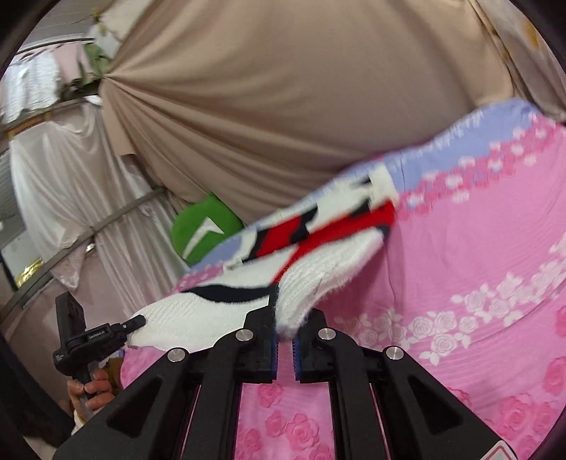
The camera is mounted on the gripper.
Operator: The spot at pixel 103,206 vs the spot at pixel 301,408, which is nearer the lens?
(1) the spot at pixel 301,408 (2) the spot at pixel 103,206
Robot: 1
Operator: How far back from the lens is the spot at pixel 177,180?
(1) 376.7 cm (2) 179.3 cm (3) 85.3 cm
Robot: 3
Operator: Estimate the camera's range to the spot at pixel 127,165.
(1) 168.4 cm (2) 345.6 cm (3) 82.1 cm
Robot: 3
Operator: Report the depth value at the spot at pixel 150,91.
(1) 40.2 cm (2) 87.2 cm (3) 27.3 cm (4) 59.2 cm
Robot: 4
